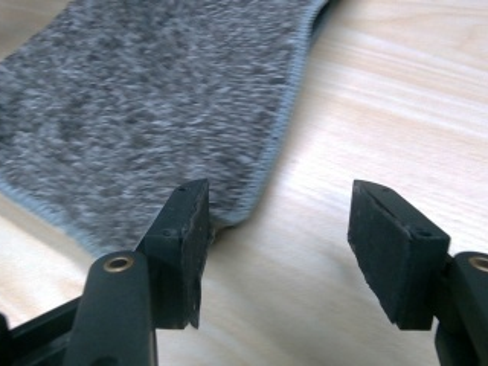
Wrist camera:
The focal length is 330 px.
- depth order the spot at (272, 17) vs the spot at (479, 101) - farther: the spot at (272, 17)
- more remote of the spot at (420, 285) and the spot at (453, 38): the spot at (453, 38)
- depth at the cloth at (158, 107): 0.154 m
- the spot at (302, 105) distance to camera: 0.152 m
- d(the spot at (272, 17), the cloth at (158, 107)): 0.076 m
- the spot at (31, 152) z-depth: 0.146 m
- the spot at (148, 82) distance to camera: 0.166 m
